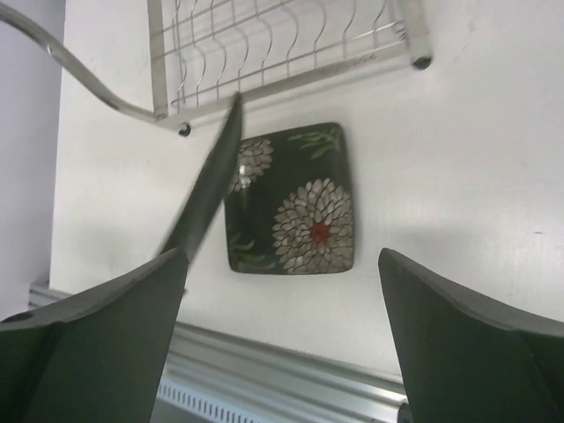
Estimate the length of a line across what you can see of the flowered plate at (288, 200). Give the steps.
Actual size ~ 19.3 cm
Edges: (284, 131), (293, 274)
Size in pixels = sqrt((293 - 284)**2 + (274 - 131)**2) = 143 px
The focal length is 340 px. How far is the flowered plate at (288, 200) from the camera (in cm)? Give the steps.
Distance from the camera = focal length * actual size / size in pixels = 340 * 19.3 / 143 = 45.9 cm
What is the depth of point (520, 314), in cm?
7.9
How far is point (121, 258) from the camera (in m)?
0.650
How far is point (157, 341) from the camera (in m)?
0.117
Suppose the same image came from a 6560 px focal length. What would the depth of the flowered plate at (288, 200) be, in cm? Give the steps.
Distance from the camera = focal length * actual size / size in pixels = 6560 * 19.3 / 143 = 885.4 cm
